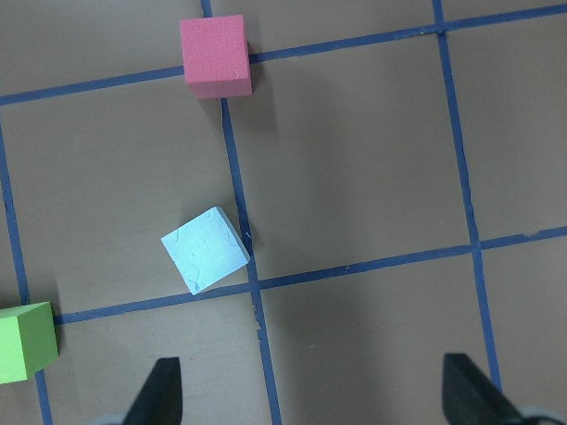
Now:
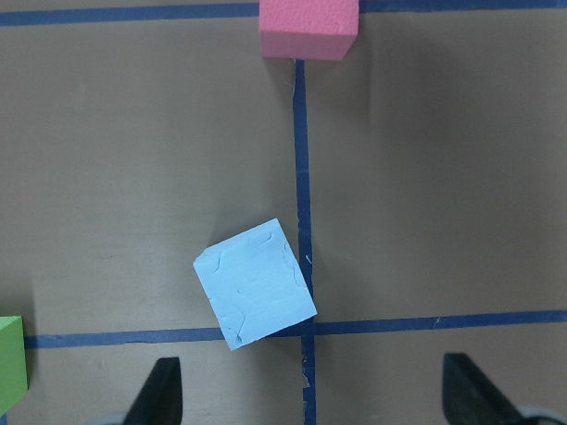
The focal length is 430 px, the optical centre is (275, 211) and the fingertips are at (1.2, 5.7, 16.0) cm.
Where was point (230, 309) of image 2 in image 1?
[189, 267]
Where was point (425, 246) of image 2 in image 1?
[330, 215]
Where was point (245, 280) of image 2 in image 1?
[196, 246]
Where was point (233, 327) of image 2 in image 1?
[192, 279]
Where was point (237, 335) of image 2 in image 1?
[196, 284]
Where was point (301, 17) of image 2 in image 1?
[211, 71]
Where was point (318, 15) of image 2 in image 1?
[221, 68]
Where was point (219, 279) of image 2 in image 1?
[179, 247]
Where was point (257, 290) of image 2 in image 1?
[206, 252]
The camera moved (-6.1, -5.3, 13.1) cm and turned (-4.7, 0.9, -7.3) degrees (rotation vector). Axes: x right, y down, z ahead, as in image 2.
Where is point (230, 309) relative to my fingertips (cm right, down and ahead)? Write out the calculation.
Same point in image 1: (189, 267)
Lens distortion: small
Corrected for the turn = (189, 267) rotated by (4.7, -0.9, 7.3) degrees = (178, 220)
Disparity in y = 220 - 309 = -89 px
Pixels from centre = 220 - 211 = 9 px
Depth = (focal length * move down - pixels from centre * move ahead) / disparity = (430 * (-5.3) - 9 * 13.1) / (-89) = (-2279 - 117.9) / (-89) = -2396.9 / (-89) = 26.9 cm
Right of the camera = (x - centre x) * depth / focal length = (230 - 275) * 26.9 / 430 = -2.8 cm
Down from the camera = (y - centre y) * depth / focal length = (309 - 211) * 26.9 / 430 = 6.1 cm
Offset = (right, down, depth) - fingertips = (-2.8, 6.1, 26.9) - (1.2, 5.7, 16.0) = (-4.0, 0.4, 10.9) cm
If I closed now, would that point be between the fingertips? no
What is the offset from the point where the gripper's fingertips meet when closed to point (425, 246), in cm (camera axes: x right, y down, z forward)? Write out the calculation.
Same point in image 1: (330, 215)
Lens distortion: small
Corrected for the turn = (330, 215) rotated by (4.7, -0.9, 7.3) degrees = (325, 186)
Disparity in x = 325 - 425 = -100 px
Pixels from centre = 325 - 275 = 50 px
Depth = (focal length * move right - pixels from centre * move ahead) / disparity = (430 * (-6.1) - 50 * 13.1) / (-100) = (-2623 - 655) / (-100) = -3278 / (-100) = 32.8 cm
Right of the camera = (x - centre x) * depth / focal length = (425 - 275) * 32.8 / 430 = 11.4 cm
Down from the camera = (y - centre y) * depth / focal length = (246 - 211) * 32.8 / 430 = 2.7 cm
Offset = (right, down, depth) - fingertips = (11.4, 2.7, 32.8) - (1.2, 5.7, 16.0) = (10.2, -3.0, 16.8) cm
If I closed now, would that point be between the fingertips? no
